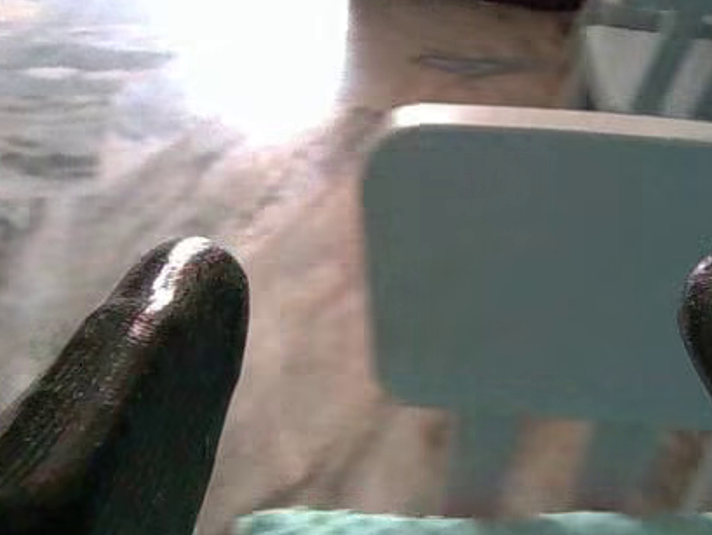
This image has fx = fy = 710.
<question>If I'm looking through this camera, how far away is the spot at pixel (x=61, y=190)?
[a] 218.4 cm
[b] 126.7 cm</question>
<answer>b</answer>
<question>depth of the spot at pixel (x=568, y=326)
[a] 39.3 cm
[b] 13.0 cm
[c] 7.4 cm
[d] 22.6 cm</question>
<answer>a</answer>
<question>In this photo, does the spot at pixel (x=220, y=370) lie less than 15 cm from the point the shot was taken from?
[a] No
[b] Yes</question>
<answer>b</answer>
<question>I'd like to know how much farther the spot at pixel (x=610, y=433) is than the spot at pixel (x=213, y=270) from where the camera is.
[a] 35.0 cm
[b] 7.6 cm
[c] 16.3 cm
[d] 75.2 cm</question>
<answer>a</answer>
